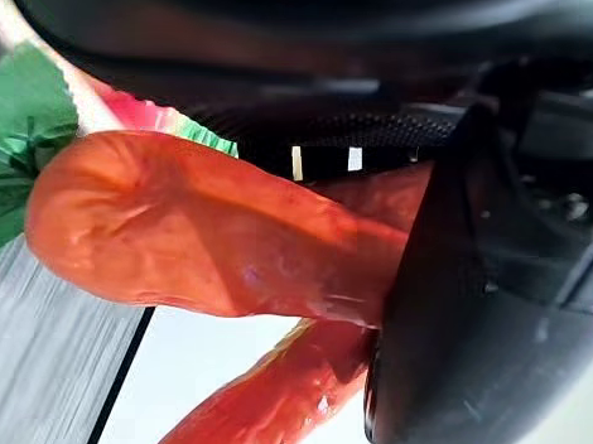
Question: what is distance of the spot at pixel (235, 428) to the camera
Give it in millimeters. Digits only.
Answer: 101

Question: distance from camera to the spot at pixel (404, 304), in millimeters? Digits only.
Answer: 71

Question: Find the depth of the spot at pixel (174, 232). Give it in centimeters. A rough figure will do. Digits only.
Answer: 8

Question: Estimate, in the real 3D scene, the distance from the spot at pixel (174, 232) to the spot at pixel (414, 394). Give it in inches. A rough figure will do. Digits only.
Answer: 2

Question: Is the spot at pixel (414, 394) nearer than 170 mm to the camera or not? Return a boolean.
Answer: True

